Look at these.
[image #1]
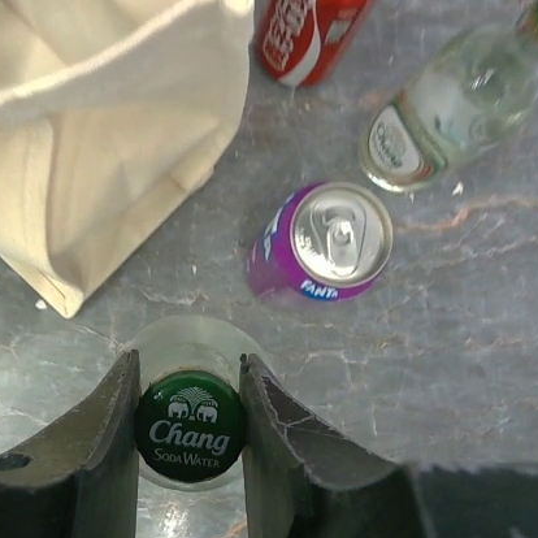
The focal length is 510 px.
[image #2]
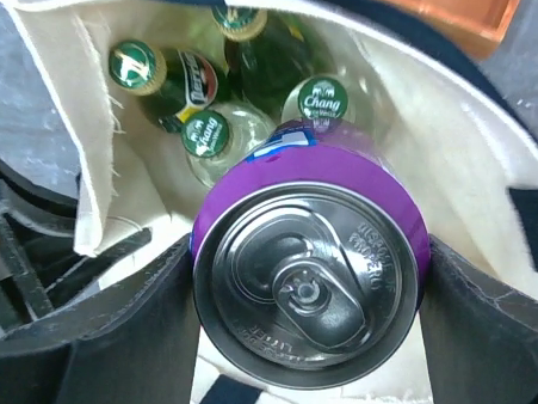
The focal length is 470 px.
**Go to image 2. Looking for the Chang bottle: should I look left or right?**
left

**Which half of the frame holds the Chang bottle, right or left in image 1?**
right

